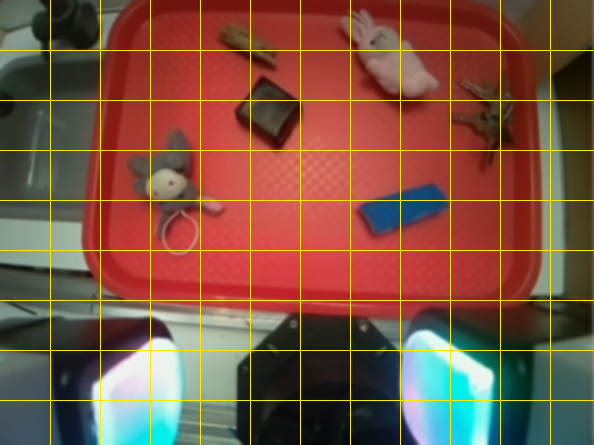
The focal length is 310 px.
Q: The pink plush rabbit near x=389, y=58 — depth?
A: 259 mm.
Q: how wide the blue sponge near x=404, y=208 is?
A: 29 mm.
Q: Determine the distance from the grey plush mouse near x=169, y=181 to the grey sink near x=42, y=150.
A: 161 mm.
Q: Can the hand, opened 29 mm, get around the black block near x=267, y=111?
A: No.
